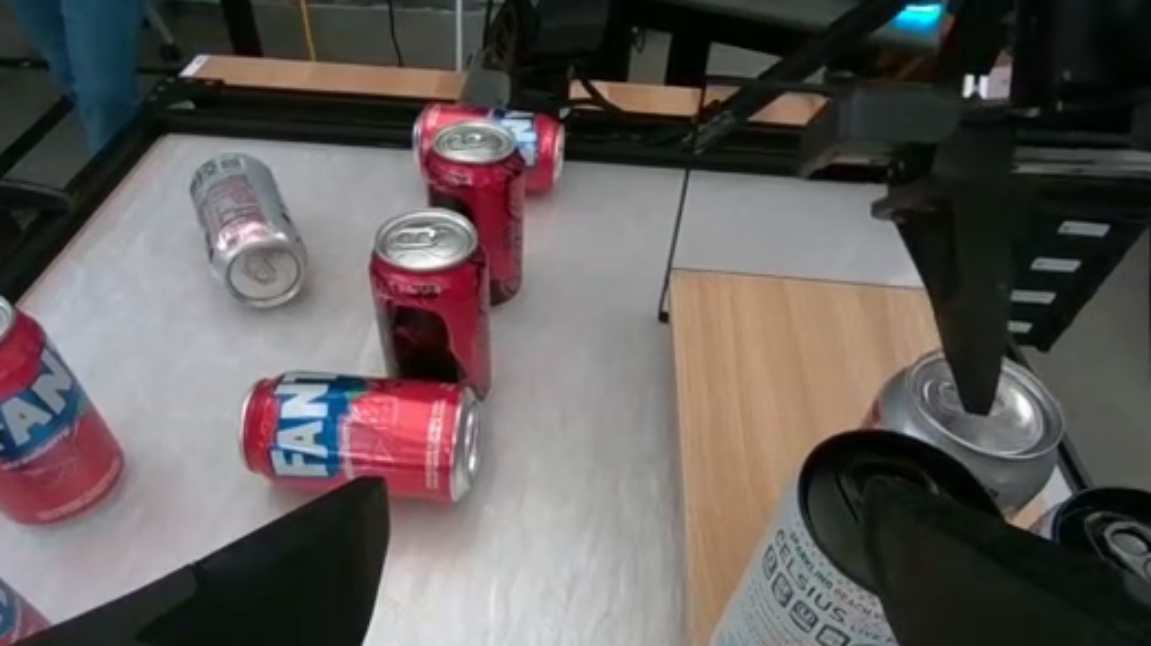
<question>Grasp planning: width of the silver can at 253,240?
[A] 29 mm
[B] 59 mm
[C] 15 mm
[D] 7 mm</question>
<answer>[B] 59 mm</answer>
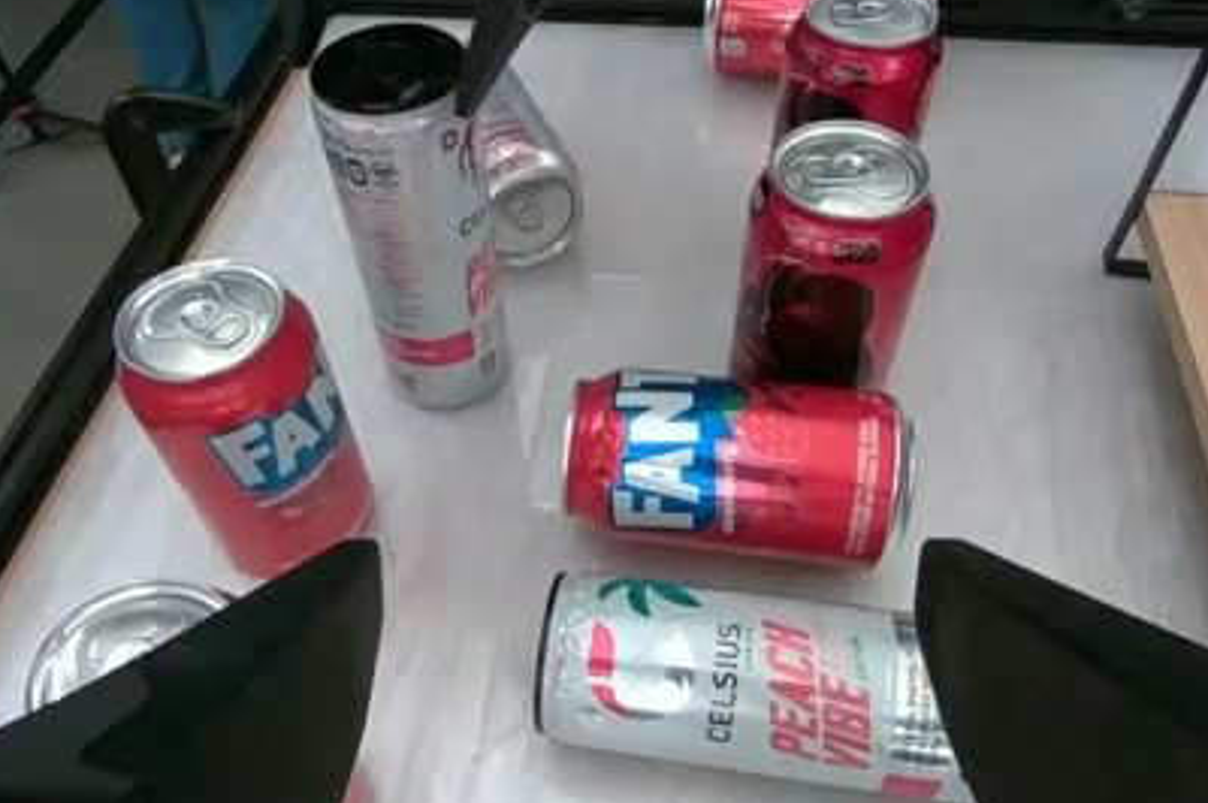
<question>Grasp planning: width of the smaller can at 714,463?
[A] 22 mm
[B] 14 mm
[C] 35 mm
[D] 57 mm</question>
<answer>[D] 57 mm</answer>
